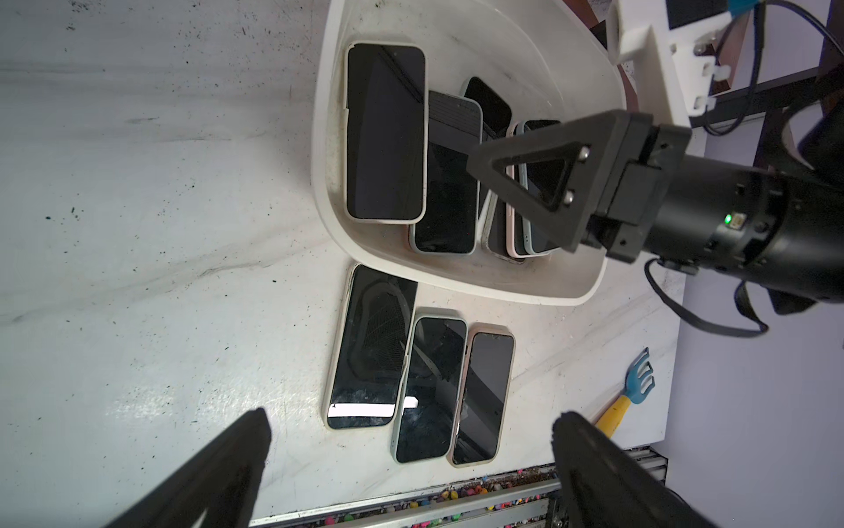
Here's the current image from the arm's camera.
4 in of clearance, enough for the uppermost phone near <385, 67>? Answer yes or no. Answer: yes
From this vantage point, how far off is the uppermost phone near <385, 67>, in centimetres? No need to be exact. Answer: around 26 cm
